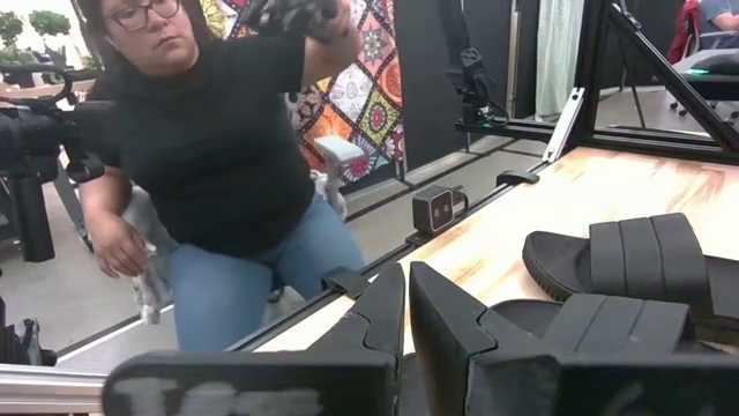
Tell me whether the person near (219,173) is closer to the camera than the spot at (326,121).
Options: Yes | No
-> Yes
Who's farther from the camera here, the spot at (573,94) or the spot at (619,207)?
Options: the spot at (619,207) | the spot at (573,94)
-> the spot at (573,94)
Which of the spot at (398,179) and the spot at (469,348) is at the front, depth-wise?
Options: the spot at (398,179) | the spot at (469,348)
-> the spot at (469,348)
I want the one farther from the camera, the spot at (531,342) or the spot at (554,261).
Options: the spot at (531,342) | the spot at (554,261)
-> the spot at (554,261)
